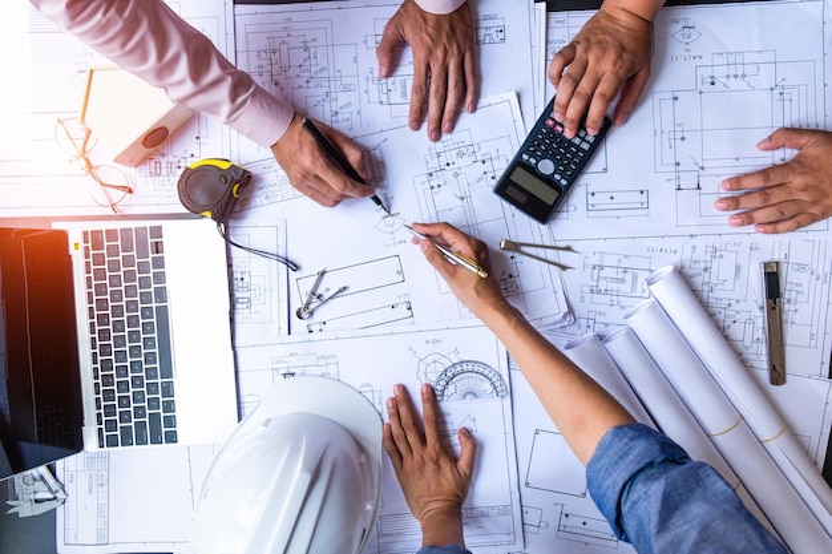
| approx. length of the calculator seen at <546, 166> | 16 cm |
| approx. length of the laptop keyboard | 27 cm |
| the calculator seen at <546, 166> aperture needed | 8 cm |
| true width of the rolled blueprint seen at <728, 431> | 4 cm |
